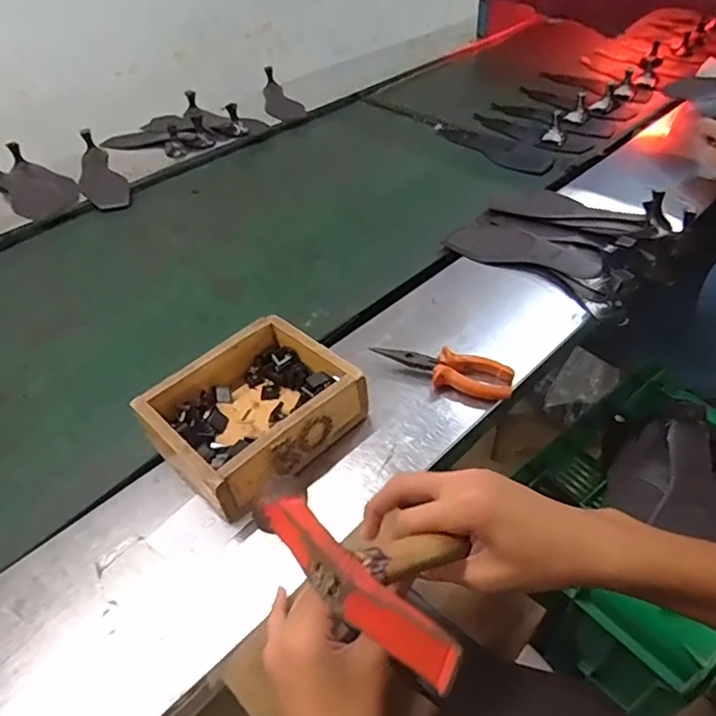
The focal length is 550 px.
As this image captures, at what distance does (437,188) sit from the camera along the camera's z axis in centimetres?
92.8

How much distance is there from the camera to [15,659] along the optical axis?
42.7cm

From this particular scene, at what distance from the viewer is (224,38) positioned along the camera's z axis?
1.85 meters

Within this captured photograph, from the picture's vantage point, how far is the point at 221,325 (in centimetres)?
73.7

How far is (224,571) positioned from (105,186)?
2.587 feet

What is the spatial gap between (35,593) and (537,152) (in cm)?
98.5

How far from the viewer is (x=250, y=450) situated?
48.2cm

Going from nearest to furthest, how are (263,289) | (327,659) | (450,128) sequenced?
(327,659) < (263,289) < (450,128)

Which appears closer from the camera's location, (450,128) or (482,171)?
(482,171)

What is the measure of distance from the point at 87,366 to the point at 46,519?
0.20m

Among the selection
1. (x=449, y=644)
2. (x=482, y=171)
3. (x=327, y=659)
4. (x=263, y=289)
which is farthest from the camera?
(x=482, y=171)

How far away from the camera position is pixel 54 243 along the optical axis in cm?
86.2

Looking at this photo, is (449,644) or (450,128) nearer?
(449,644)

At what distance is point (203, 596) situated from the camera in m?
0.46

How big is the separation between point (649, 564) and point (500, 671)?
12.7cm

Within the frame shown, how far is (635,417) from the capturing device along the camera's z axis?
32.44 inches

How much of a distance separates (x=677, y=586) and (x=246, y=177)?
90.7cm

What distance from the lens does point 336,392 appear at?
52.5 cm

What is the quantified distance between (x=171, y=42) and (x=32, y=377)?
155.8 centimetres

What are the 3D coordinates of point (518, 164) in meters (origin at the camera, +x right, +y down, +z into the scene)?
(0.287, -0.346, 0.988)

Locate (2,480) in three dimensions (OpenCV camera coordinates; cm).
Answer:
(-38.5, 13.3, 59.9)

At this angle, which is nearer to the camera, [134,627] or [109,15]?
[134,627]

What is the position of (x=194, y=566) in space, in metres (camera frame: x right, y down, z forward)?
(-0.141, 0.179, 0.476)
